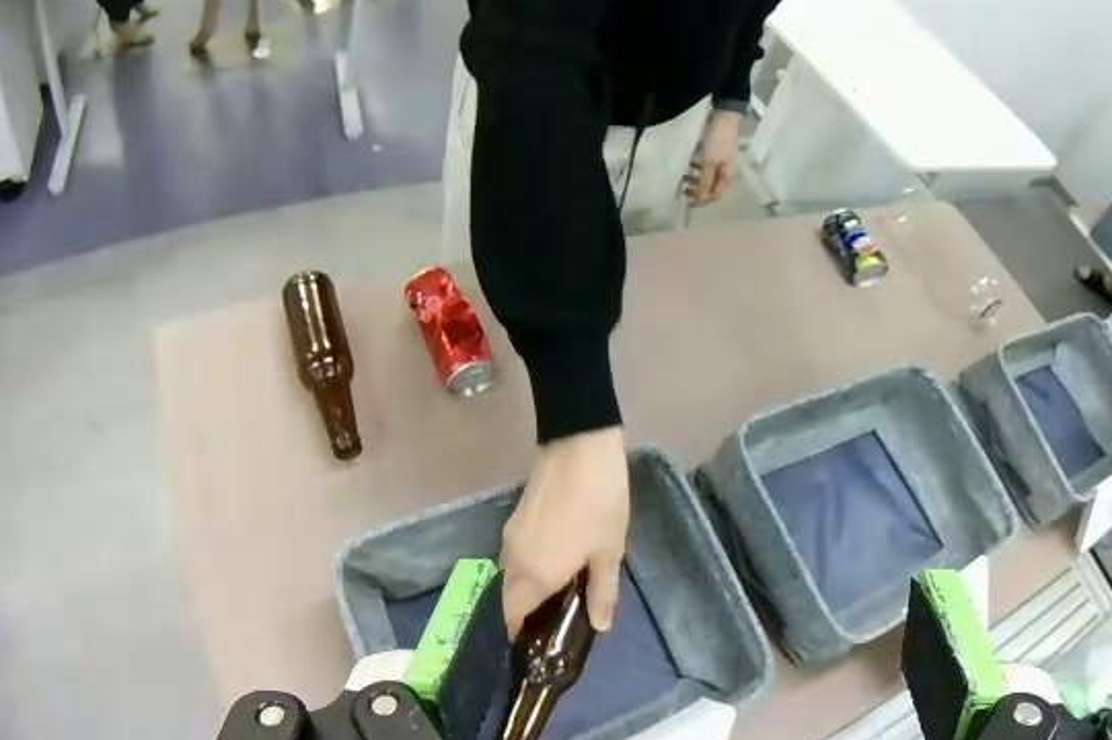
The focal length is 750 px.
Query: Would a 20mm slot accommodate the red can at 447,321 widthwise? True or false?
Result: False.
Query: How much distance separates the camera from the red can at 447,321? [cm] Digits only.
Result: 72.5
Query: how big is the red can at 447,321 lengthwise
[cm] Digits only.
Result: 14.0
